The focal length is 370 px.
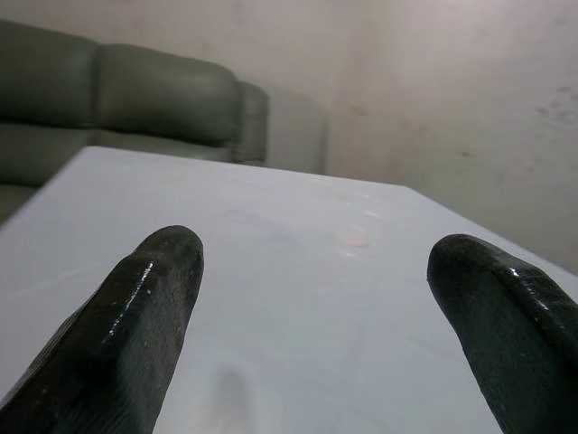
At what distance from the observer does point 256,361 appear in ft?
0.780

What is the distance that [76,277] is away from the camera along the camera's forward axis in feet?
0.932

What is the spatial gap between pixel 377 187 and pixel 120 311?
2.702ft

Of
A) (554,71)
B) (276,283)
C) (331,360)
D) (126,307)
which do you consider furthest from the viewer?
(554,71)

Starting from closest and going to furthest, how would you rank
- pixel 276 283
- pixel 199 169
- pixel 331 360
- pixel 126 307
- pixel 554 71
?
pixel 126 307
pixel 331 360
pixel 276 283
pixel 199 169
pixel 554 71

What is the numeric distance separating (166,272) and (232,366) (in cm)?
17.5

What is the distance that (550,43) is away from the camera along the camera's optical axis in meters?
0.842

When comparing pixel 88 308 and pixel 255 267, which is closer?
pixel 88 308

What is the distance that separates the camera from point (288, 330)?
0.903ft

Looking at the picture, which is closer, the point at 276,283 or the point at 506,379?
the point at 506,379

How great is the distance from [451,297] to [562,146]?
92.5 cm

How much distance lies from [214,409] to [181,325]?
135 millimetres

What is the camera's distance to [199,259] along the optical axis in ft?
0.321

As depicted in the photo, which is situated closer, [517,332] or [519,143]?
[517,332]

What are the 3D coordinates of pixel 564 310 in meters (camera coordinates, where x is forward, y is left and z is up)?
(0.064, -0.048, -0.016)

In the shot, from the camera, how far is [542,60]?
2.805ft

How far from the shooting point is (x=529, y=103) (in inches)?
34.32

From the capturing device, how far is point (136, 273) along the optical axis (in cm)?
7.1

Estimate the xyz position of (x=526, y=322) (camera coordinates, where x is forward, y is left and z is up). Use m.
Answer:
(0.066, -0.042, -0.019)

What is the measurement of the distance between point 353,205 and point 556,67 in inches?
23.69

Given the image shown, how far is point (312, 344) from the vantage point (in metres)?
0.265

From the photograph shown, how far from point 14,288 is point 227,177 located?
18.32 inches

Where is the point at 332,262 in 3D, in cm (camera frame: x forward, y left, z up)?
(41.5, -4.5, -5.0)
